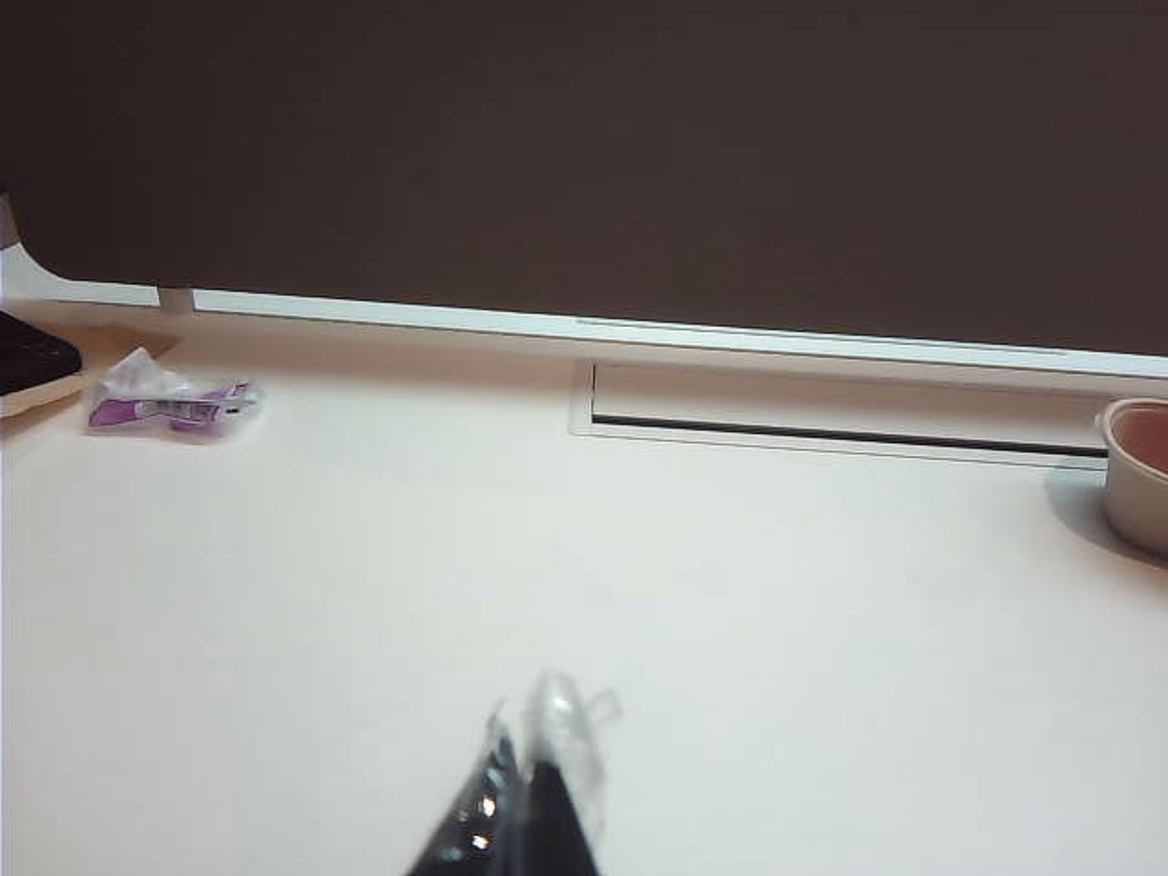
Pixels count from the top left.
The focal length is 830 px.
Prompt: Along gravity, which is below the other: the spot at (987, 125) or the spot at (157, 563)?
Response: The spot at (157, 563).

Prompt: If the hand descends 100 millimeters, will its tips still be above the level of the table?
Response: Yes.

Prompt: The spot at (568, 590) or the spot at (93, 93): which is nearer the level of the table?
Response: The spot at (568, 590).

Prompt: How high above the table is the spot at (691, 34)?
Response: 216 millimeters.

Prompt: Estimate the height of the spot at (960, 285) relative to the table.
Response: 66 millimeters.

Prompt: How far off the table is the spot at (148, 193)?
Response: 92 millimeters.

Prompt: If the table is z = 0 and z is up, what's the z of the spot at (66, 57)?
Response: 180 millimeters.

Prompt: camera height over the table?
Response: 238 millimeters.

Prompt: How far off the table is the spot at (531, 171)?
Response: 127 millimeters.

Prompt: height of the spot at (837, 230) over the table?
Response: 100 millimeters.

